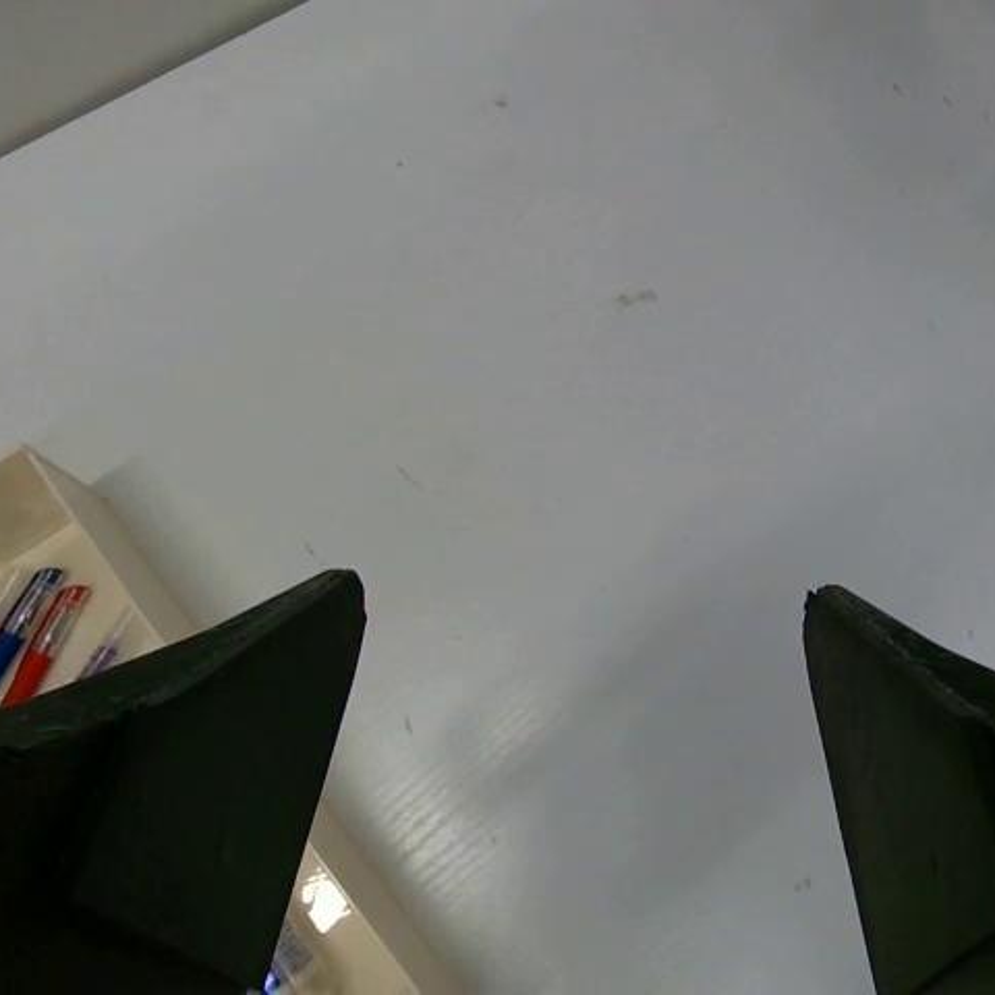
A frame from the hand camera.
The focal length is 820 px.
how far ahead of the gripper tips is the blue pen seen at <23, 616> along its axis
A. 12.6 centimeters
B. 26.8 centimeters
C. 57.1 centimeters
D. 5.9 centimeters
A. 12.6 centimeters
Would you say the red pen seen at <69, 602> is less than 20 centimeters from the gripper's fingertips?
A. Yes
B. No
B. No
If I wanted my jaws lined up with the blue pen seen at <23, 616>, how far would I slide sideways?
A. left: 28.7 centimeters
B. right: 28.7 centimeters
A. left: 28.7 centimeters
